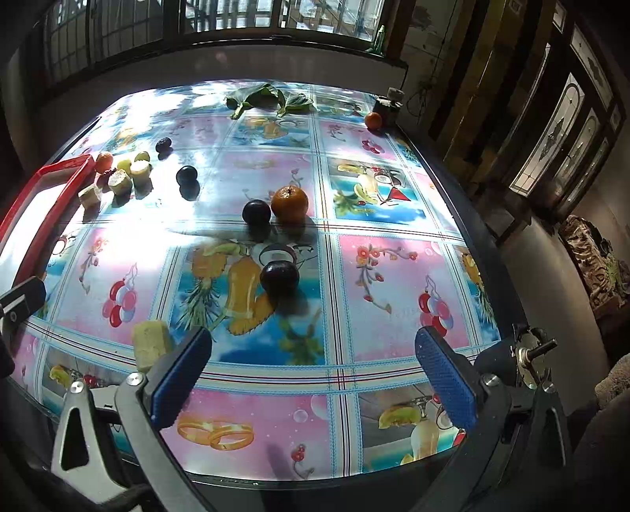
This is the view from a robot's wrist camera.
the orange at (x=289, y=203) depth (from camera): 9 inches
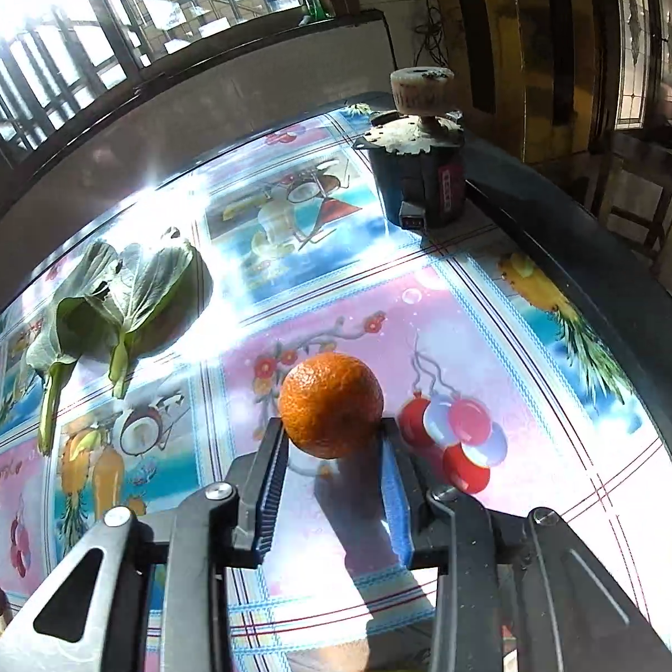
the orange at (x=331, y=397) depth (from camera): 4 inches
